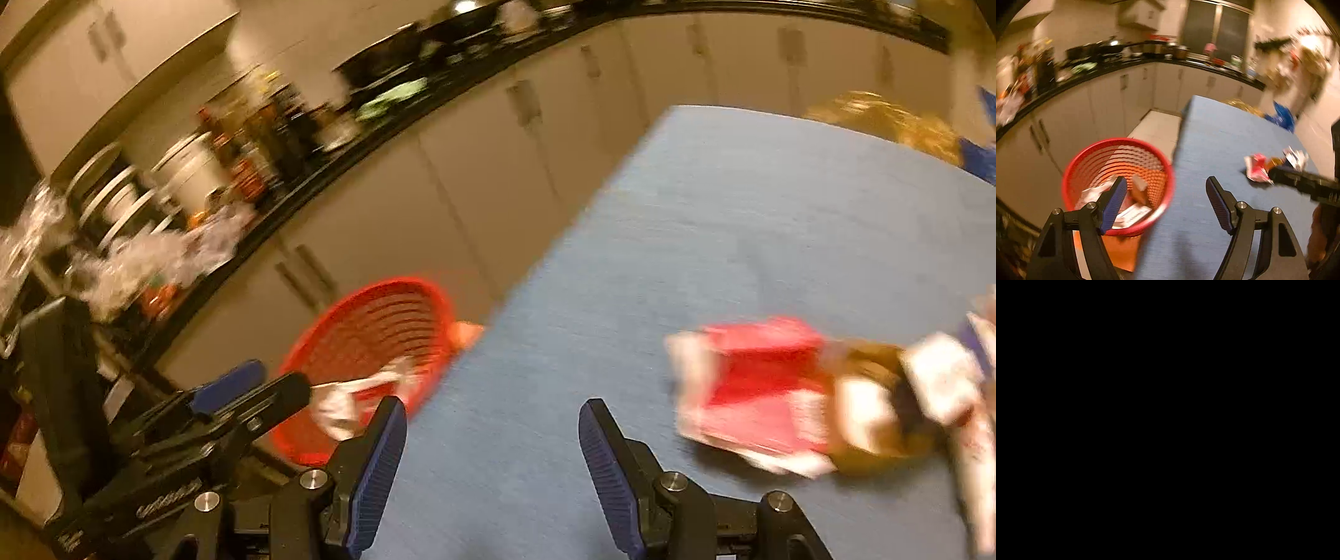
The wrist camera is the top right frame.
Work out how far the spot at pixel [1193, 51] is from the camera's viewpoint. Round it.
Roughly 1.72 m.
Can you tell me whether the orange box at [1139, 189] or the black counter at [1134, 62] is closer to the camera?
The orange box.
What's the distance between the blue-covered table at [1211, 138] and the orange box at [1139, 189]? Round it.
Roughly 0.23 m.
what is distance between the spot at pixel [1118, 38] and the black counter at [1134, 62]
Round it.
Roughly 0.77 m.
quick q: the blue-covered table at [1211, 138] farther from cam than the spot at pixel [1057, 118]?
No.
